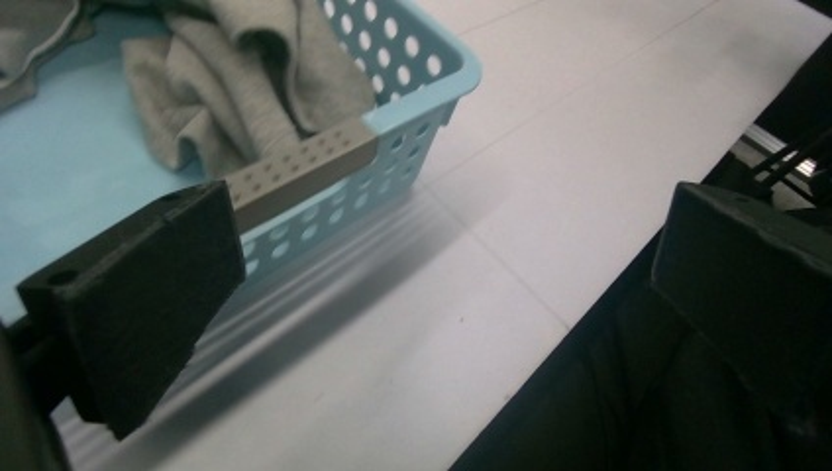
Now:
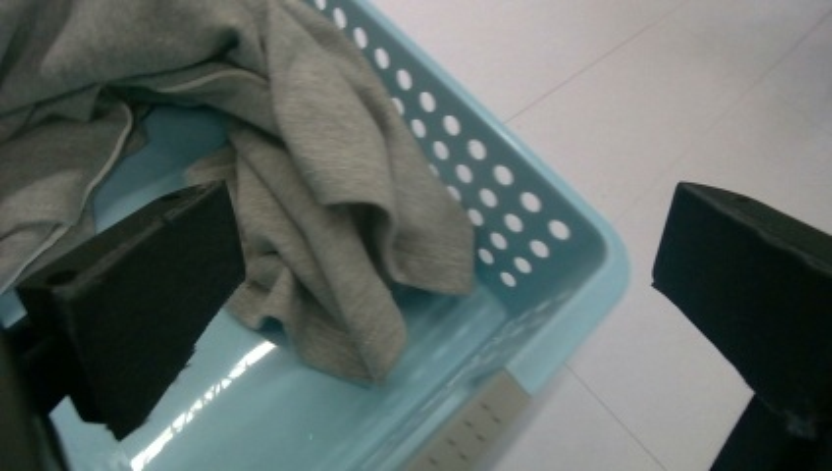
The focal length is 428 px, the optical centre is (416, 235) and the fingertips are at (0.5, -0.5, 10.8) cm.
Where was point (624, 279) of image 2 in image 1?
[475, 78]
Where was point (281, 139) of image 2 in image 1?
[209, 11]
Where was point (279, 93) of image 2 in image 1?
out of view
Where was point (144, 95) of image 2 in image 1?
out of view
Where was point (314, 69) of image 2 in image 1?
out of view
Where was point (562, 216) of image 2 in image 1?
[435, 50]
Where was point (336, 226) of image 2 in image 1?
[248, 67]
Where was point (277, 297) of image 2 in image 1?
[194, 124]
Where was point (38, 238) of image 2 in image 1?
out of view
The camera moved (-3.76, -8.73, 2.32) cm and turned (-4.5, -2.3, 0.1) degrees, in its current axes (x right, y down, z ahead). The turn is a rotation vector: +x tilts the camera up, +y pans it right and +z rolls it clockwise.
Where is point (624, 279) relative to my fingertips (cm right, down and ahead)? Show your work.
In image 1: (475, 78)
Lens distortion: small
Corrected for the turn = (475, 78) rotated by (4.5, 2.3, -0.1) degrees = (495, 37)
Disparity in y = 37 − 279 = -242 px
Pixels from centre = 37 − 235 = -198 px
Depth = (focal length × move down − pixels from centre × move ahead) ÷ disparity = (428 × (-8.73) − (-198) × 2.32) ÷ (-242) = (-3736.44 − (-459.36)) ÷ (-242) = -3277.08 ÷ (-242) = 13.5 cm
Right of the camera = (x − centre x) × depth ÷ focal length = (624 − 416) × 13.5 ÷ 428 = 6.6 cm
Down from the camera = (y − centre y) × depth ÷ focal length = (279 − 235) × 13.5 ÷ 428 = 1.4 cm
From the fingertips = (right, down, depth) − fingertips = (6.6, 1.4, 13.5) − (0.5, -0.5, 10.8) = (6.1, 1.9, 2.7) cm
Would the fingertips close on that exact spot? no
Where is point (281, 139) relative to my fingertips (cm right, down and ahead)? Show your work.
In image 1: (209, 11)
Lens distortion: small
Corrected for the turn = (209, 11) rotated by (4.5, 2.3, -0.1) degrees = (221, -29)
Disparity in y = -29 − 139 = -168 px
Pixels from centre = -29 − 235 = -264 px
Depth = (focal length × move down − pixels from centre × move ahead) ÷ disparity = (428 × (-8.73) − (-264) × 2.32) ÷ (-168) = (-3736.44 − (-612.48)) ÷ (-168) = -3123.96 ÷ (-168) = 18.6 cm
Right of the camera = (x − centre x) × depth ÷ focal length = (281 − 416) × 18.6 ÷ 428 = -5.9 cm
Down from the camera = (y − centre y) × depth ÷ focal length = (139 − 235) × 18.6 ÷ 428 = -4.2 cm
From the fingertips = (right, down, depth) − fingertips = (-5.9, -4.2, 18.6) − (0.5, -0.5, 10.8) = (-6.4, -3.7, 7.8) cm
Would the fingertips close on that exact spot? no
